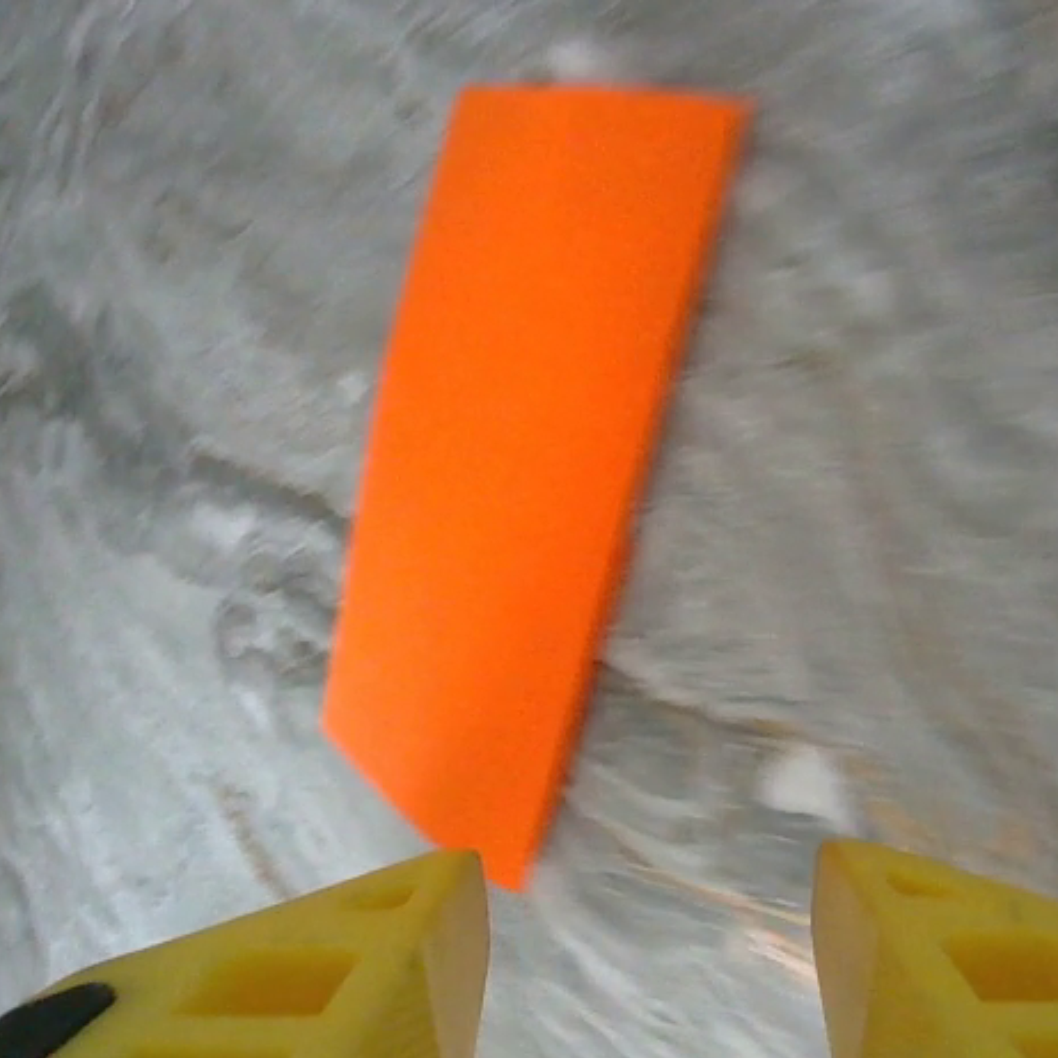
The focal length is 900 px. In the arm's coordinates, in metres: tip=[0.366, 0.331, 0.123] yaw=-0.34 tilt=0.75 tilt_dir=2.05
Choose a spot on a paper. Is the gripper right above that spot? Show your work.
Paper: at (525, 459)
Going straight down, the gripper lands at: (943, 740)
Gap right in the image ≈ -0.103 m
Gap up in the image ≈ 0.065 m
Image right, in the arm's axes = (cos(yaw), sin(yaw)) = (cos(-0.34), sin(-0.34)) = (0.943, -0.333)
Image up, in the arm's axes = (-sin(yaw), cos(yaw)) = (0.333, 0.943)
Move = gap right × image right + gap up × image up = -0.103 × (0.943, -0.333) + 0.065 × (0.333, 0.943) = (-0.075, 0.096) m
Goal = tip + move = (0.366, 0.331) + (-0.075, 0.096) = (0.291, 0.427) m
Length of the move = √((-0.075)² + 0.096²) = 0.122 m
Lined up (within 0.02 m)? 0.122 ≥ 0.02, so no
